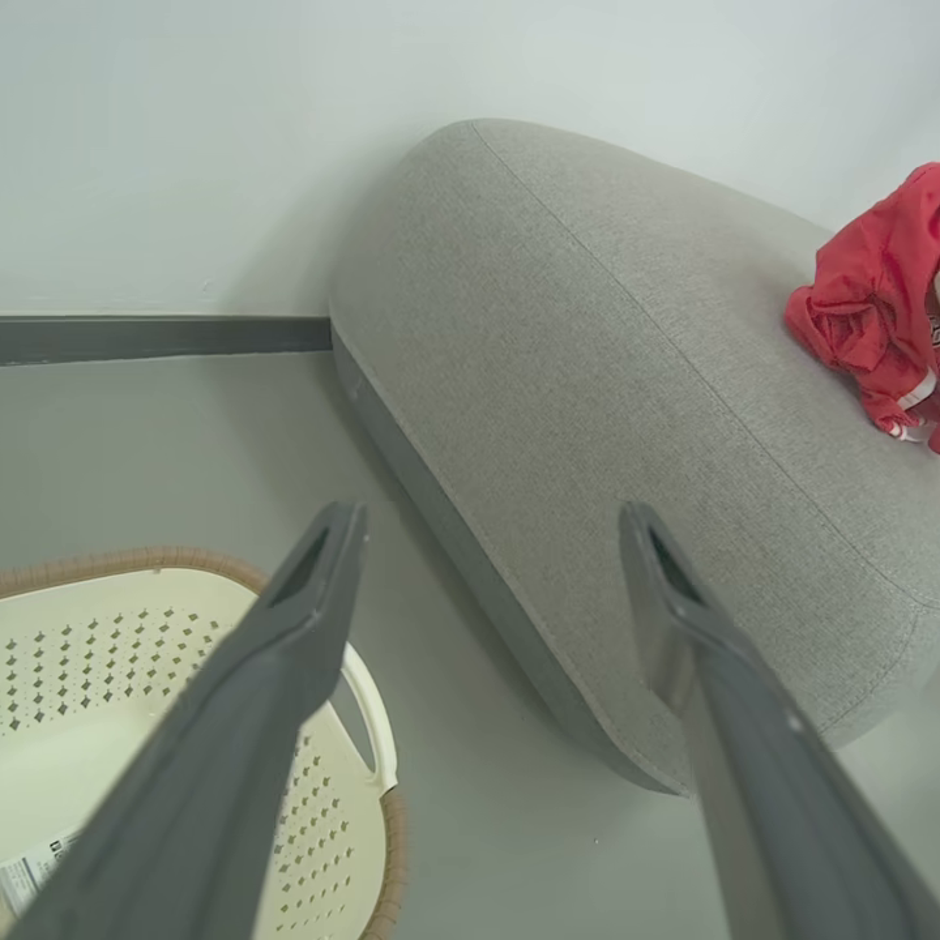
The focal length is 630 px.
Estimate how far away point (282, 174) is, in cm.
52.4
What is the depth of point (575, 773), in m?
0.584
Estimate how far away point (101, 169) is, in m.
0.440
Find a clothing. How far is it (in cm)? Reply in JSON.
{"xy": [892, 315], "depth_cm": 41.2}
